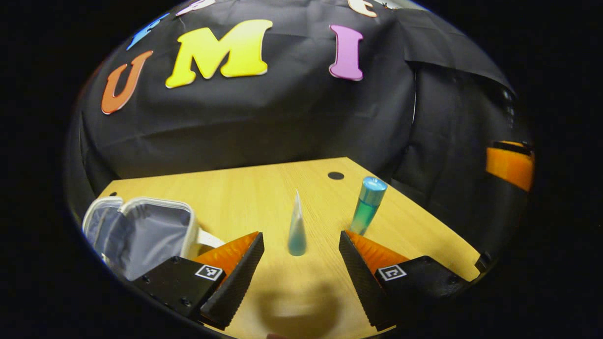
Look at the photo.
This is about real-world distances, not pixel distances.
pixel <402, 218> to pixel <348, 111> straight line: 419 mm
lens-to-pale wooden bench at pixel <247, 192> distance: 369 mm
the shiny blue cap camera range: 181 mm
